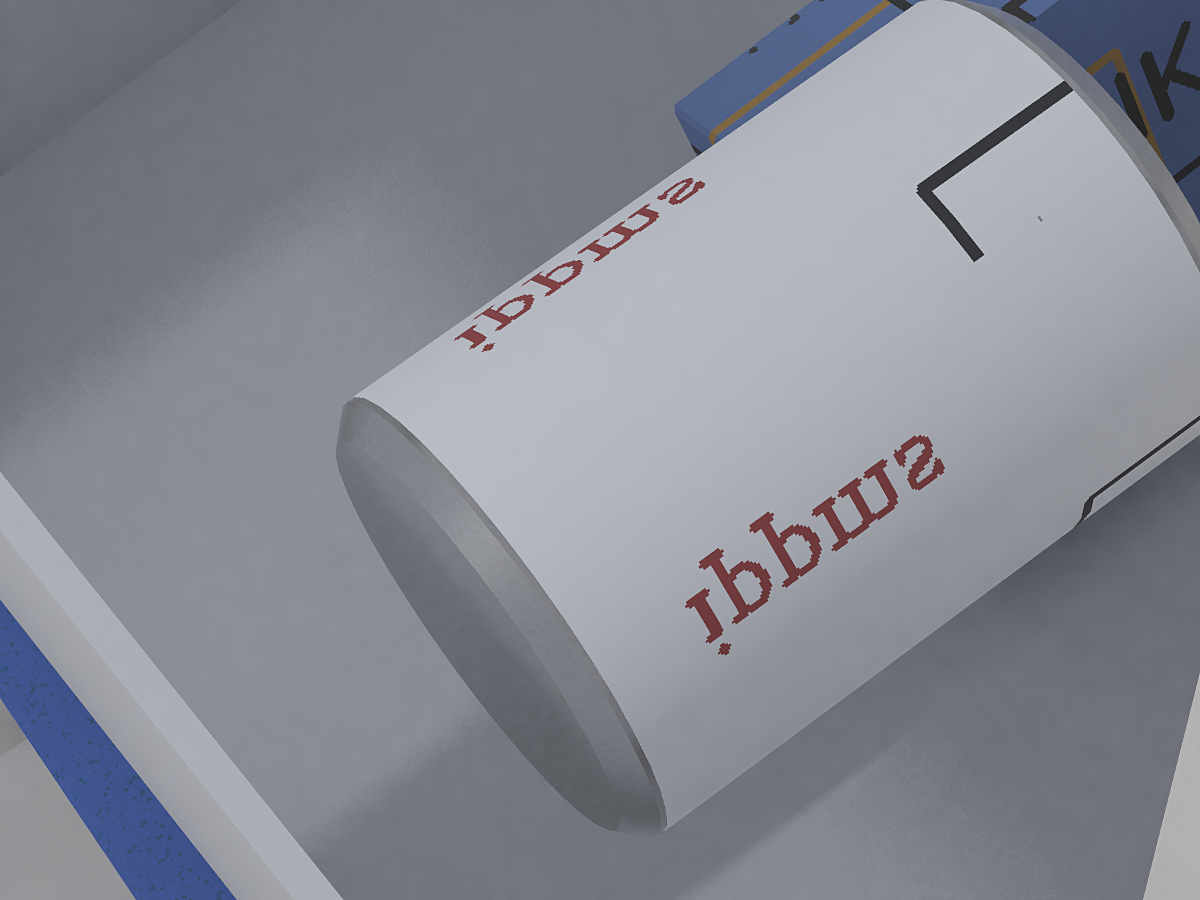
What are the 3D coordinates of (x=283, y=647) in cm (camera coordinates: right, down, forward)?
(-5.4, 3.4, 69.2)

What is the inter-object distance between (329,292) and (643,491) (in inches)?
7.80

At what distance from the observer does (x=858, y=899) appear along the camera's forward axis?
662 millimetres

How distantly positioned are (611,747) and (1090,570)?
0.167 m

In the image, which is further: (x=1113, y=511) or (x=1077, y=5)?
(x=1113, y=511)

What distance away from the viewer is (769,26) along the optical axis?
730mm

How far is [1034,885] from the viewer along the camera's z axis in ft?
2.165

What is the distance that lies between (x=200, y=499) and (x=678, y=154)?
105mm

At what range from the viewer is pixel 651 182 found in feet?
2.361

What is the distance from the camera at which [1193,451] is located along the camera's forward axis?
2.255 ft

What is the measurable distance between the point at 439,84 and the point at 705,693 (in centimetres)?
22.3

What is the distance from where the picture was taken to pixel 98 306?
722mm

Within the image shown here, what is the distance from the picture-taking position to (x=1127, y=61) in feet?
2.060

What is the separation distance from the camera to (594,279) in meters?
0.549

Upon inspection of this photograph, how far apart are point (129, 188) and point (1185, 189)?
0.198m

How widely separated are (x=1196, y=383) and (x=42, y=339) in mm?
243

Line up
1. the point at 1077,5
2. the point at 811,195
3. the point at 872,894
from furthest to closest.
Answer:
the point at 872,894 → the point at 1077,5 → the point at 811,195

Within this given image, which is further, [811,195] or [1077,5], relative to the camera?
[1077,5]

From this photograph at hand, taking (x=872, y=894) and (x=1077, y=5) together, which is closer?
(x=1077, y=5)

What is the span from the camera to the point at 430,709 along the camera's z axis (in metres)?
0.684

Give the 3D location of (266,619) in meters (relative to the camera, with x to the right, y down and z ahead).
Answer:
(-0.057, 0.029, 0.694)

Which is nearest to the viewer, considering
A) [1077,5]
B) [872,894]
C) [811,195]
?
[811,195]

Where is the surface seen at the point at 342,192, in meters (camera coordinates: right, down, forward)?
(-0.046, -0.046, 0.726)
